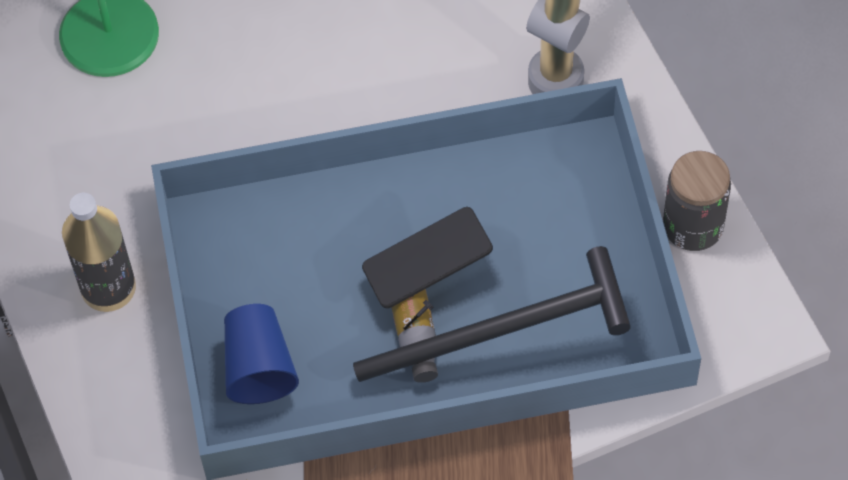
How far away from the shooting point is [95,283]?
2902 millimetres

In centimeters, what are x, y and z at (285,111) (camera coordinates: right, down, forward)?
(-17.9, -16.6, 310.1)

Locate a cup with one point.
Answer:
[256,356]

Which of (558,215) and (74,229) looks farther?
(558,215)

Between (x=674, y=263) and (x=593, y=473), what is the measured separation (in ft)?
3.33

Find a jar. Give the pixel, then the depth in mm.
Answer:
(697, 200), 2877 mm

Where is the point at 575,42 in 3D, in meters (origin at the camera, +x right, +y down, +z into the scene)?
(0.188, -0.246, 2.987)

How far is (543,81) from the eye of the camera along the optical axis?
120.91 inches

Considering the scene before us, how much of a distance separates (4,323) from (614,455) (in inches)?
40.25

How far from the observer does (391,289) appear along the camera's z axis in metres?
2.91

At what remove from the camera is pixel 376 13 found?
3170 millimetres

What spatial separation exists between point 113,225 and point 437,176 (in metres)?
0.44

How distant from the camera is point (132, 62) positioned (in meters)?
3.12

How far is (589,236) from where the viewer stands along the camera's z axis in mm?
2998

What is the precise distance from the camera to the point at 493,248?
299.4 centimetres

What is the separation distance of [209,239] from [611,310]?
0.53 m

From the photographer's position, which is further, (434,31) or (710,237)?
(434,31)

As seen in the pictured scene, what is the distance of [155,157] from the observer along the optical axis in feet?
10.08
